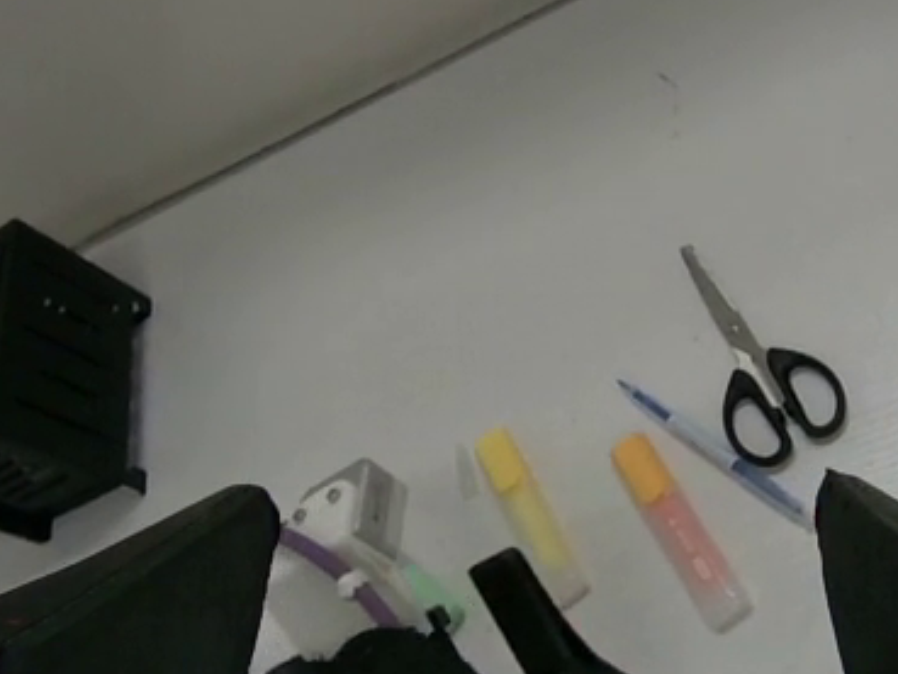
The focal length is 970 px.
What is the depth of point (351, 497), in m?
0.372
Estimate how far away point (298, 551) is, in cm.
36.3
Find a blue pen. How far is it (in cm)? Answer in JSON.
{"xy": [677, 424], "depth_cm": 53.6}
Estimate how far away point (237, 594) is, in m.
0.132
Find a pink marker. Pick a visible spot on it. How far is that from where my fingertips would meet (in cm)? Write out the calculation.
Where the fingertips would meet: at (542, 501), depth ≈ 14.9 cm
Pink marker: at (699, 563), depth ≈ 49.0 cm
Forward = object depth − fingertip depth = 49.0 − 14.9 = 34.1 cm
Right of the fingertips ≈ 6.8 cm
Down from the fingertips ≈ 7.6 cm
Total distance = √(forward² + right² + down²) = √(34.1² + 6.8² + 7.6²) = 35.6 cm
